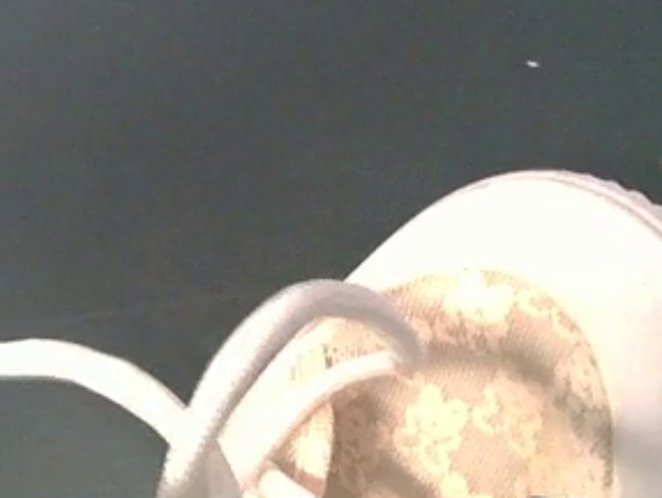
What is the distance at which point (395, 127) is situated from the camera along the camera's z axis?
26.3 centimetres

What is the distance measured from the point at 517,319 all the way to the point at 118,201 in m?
0.17

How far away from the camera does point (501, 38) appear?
262mm

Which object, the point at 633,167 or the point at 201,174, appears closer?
the point at 633,167

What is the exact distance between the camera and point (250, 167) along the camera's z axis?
0.28 m

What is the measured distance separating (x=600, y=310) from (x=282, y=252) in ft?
0.37

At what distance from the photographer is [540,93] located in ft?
0.81

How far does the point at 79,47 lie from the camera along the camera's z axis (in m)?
0.34

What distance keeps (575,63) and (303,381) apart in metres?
0.12

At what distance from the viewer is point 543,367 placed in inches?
6.59

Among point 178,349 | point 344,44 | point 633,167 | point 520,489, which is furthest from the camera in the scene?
point 344,44

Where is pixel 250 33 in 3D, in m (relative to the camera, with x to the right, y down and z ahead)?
(-0.028, -0.073, 0.305)

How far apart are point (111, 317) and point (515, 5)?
0.15 m

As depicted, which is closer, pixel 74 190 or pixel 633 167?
pixel 633 167

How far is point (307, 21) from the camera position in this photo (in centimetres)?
29.7

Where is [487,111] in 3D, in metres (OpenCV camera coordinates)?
(0.042, -0.038, 0.253)

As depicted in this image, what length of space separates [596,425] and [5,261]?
8.56 inches

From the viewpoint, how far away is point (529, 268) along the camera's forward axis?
17.4cm

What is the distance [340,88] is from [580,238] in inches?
4.84

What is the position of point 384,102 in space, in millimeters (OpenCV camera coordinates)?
(15, -43, 269)

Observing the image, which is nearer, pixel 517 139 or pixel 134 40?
pixel 517 139

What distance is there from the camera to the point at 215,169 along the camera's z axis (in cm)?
28.5

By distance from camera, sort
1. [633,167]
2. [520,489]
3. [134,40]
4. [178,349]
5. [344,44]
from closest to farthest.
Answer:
[520,489] → [633,167] → [178,349] → [344,44] → [134,40]
